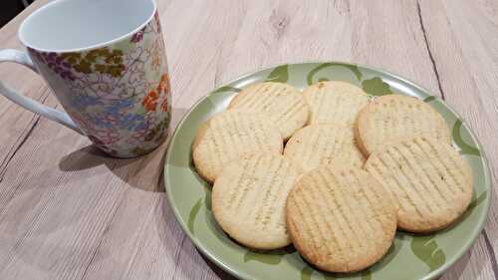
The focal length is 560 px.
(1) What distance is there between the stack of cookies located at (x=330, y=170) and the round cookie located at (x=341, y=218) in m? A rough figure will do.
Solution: Approximately 0.03 m
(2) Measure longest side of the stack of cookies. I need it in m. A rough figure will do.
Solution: Approximately 0.17 m
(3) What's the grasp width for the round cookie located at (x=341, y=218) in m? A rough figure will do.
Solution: Approximately 0.06 m
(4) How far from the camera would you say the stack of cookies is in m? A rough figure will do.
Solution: Approximately 0.34 m
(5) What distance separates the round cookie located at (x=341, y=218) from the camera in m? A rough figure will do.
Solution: Approximately 0.32 m
